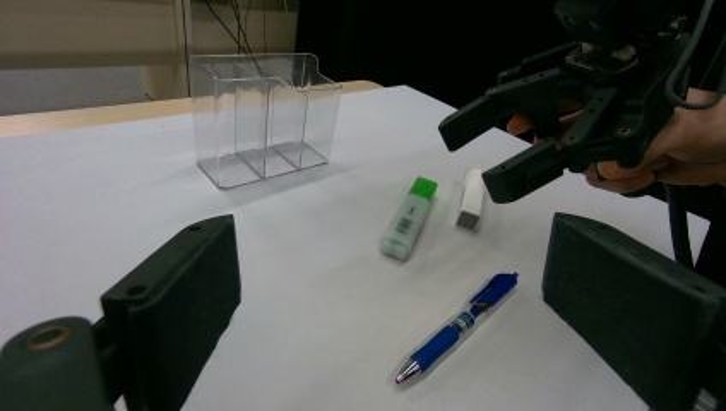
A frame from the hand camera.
(1) When you look at this photo, can you tell me which of the two, the surface at (624, 151) or the surface at (589, 369), is positioned farther away from the camera that took it?
Solution: The surface at (589, 369) is more distant.
(2) Camera distance of the surface at (432, 379)?
Solution: Roughly 22.0cm from the viewpoint.
(3) Estimate depth: the surface at (285, 60).
Solution: Its depth is about 37.1cm.
